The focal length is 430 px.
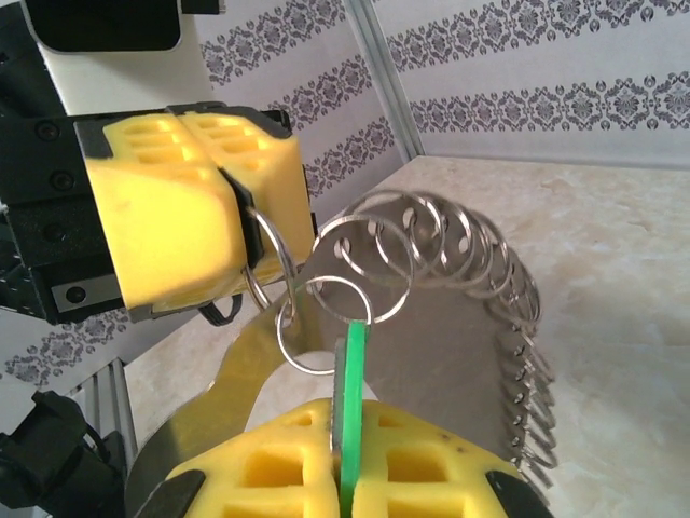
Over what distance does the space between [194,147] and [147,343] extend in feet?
2.49

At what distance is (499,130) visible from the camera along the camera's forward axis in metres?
0.74

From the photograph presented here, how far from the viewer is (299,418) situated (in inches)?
3.21

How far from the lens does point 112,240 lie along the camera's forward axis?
89 mm

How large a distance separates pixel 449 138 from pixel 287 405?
0.63 metres

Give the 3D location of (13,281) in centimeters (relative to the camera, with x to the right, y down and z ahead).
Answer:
(-17.8, 0.9, 22.5)

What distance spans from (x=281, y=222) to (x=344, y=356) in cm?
4.2

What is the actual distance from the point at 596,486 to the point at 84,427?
1.576ft

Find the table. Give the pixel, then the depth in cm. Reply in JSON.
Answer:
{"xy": [626, 270], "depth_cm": 42.4}

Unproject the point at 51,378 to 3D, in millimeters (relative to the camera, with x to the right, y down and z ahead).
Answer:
(-491, 191, 701)

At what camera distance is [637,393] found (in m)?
0.32

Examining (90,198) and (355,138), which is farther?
(355,138)

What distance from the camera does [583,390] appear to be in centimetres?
34.4

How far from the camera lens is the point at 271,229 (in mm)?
87

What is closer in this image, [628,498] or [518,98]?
[628,498]

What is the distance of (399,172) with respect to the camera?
0.89m

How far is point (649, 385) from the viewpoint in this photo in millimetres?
324

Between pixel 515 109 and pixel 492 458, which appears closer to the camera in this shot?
pixel 492 458
